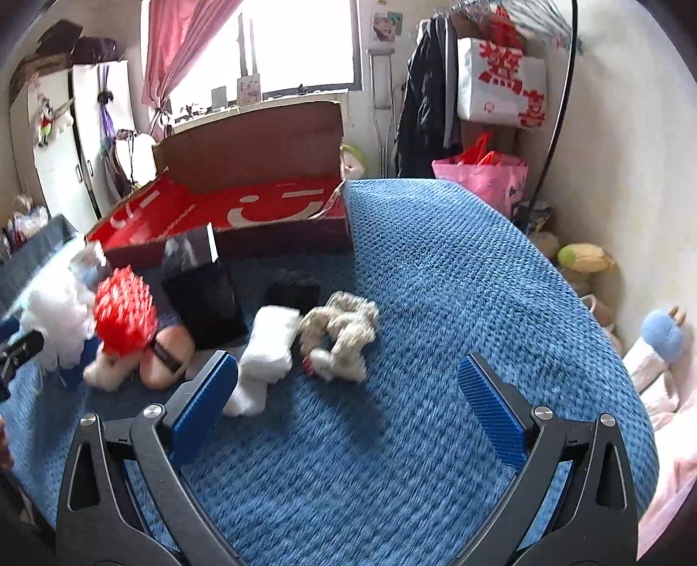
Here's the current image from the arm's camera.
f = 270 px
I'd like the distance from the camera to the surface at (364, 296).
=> 213mm
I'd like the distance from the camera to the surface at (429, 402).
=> 136mm
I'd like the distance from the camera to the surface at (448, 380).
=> 146mm
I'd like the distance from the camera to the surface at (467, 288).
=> 214mm
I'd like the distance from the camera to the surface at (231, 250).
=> 251mm
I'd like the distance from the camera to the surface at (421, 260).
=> 251mm
